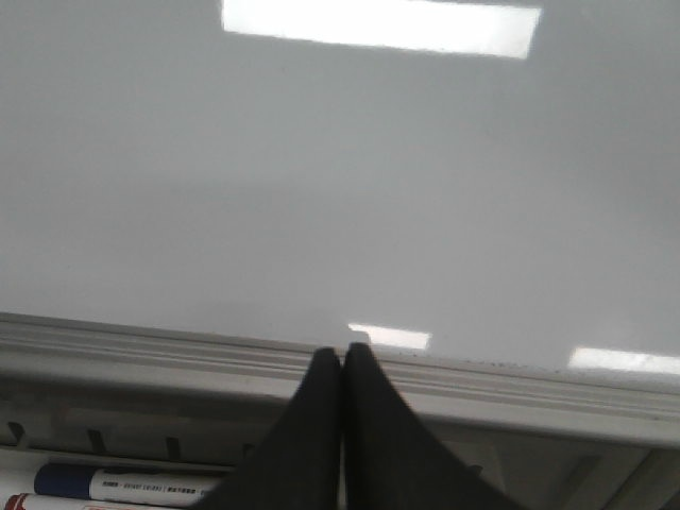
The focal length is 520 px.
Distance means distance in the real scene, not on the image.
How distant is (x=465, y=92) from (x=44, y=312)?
0.169m

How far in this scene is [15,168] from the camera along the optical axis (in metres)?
0.182

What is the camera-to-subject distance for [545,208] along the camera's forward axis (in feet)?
0.644

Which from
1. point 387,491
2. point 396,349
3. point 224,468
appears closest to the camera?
point 387,491

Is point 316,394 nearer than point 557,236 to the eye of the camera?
Yes

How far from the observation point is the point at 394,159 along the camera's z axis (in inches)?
7.68

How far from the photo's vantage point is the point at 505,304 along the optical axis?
19.1 cm

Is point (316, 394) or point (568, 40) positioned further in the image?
point (568, 40)

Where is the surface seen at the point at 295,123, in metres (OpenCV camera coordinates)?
(-0.018, -0.045, 0.194)

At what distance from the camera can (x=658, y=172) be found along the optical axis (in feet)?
0.659

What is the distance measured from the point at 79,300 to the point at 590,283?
18.2 cm

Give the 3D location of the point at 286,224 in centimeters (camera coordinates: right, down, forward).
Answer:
(-2.1, -0.7, 19.0)

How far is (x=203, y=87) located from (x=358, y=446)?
152 millimetres

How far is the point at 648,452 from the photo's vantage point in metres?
0.190

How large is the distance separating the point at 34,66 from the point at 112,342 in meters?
0.103

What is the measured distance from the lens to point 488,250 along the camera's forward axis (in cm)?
19.3

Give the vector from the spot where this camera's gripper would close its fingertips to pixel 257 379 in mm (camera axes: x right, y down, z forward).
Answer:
(-28, 11, 48)

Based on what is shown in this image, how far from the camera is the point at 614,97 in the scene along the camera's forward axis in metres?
0.202

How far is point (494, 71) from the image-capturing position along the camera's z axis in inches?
7.85

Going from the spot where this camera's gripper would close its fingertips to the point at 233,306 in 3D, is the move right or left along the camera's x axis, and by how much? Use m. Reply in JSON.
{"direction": "left", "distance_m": 0.039}

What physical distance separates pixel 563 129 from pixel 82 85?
17.8 centimetres

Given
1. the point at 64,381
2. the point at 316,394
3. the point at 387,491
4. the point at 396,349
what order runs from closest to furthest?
the point at 387,491, the point at 316,394, the point at 64,381, the point at 396,349

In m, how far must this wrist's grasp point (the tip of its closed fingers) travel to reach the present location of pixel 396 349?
0.070

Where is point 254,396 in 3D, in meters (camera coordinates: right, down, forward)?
(-0.028, 0.048, 0.164)

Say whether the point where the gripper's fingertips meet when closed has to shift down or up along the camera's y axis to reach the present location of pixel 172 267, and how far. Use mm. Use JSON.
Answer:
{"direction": "up", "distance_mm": 24}
